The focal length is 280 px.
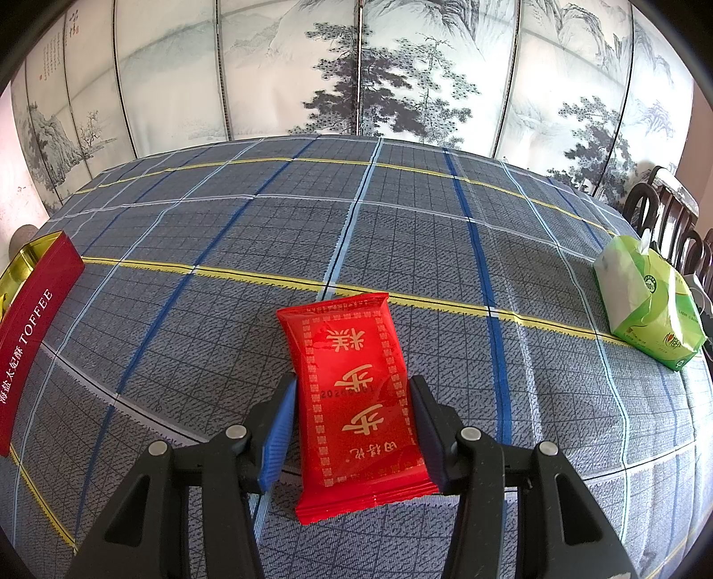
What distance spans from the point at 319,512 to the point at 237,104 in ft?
3.557

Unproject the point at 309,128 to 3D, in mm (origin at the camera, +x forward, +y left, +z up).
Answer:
(762, 138, 600)

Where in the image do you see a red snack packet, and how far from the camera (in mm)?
(352, 383), 112 mm

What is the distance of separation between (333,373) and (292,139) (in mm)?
413

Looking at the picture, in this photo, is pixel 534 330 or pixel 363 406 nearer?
pixel 363 406

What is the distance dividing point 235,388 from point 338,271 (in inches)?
3.80

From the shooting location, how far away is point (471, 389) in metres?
0.124

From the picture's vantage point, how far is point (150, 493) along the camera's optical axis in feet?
0.136

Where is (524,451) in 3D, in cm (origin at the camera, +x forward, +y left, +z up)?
(6.4, -5.4, -4.5)

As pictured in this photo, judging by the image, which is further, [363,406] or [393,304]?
[393,304]

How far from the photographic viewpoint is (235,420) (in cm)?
11.2

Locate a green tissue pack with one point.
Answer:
[646,299]

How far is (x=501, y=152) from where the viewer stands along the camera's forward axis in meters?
0.755

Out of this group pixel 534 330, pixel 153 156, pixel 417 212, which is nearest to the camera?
pixel 534 330

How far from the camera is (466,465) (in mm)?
63

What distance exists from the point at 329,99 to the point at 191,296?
32.38 inches

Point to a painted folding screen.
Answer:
(357, 67)

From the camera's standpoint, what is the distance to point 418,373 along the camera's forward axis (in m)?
0.131

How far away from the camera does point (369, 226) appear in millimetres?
210

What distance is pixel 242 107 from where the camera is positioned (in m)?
0.716
